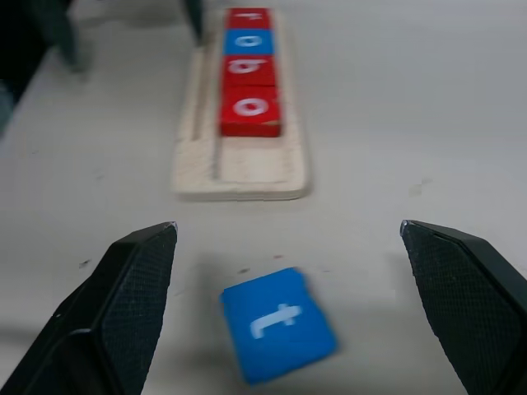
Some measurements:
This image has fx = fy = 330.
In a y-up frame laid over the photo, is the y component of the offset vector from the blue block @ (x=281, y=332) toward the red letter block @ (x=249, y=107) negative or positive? positive
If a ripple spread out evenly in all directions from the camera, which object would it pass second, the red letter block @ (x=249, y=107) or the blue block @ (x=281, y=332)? the red letter block
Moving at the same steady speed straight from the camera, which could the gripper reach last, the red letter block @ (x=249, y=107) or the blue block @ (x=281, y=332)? the red letter block
